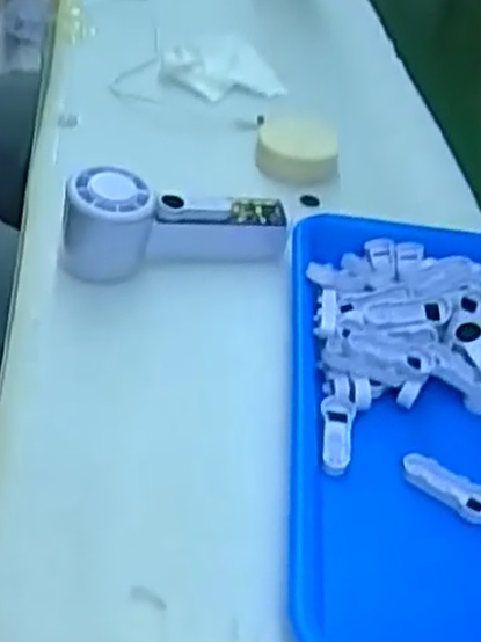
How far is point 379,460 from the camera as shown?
505 mm

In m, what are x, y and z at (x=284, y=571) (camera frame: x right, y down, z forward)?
(0.021, 0.123, 0.439)

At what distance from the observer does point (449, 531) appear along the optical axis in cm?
48.2

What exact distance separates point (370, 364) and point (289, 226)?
0.130m

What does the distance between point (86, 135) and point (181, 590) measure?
42.6 cm

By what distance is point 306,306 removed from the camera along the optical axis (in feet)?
1.827

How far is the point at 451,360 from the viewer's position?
0.542 metres

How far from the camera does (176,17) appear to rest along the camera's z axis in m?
1.154

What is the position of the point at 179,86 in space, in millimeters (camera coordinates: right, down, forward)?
(-56, -210, 786)

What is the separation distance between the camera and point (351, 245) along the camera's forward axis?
24.69 inches

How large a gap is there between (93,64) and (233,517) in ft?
1.675

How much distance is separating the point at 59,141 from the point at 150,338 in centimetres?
25.3

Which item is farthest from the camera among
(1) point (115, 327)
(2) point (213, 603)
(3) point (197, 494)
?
(1) point (115, 327)

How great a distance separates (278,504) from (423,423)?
0.374ft

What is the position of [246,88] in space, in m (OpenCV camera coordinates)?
(0.004, -0.208, 0.794)

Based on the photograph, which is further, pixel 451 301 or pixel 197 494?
pixel 451 301

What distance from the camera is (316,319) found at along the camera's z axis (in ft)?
1.805

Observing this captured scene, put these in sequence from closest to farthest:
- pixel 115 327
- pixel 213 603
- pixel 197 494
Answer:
pixel 213 603 < pixel 197 494 < pixel 115 327

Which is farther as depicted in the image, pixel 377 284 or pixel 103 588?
pixel 377 284

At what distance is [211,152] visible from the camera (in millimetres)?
740

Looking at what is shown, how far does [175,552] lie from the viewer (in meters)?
0.440

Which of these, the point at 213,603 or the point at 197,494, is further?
the point at 197,494

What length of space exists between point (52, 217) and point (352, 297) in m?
0.230
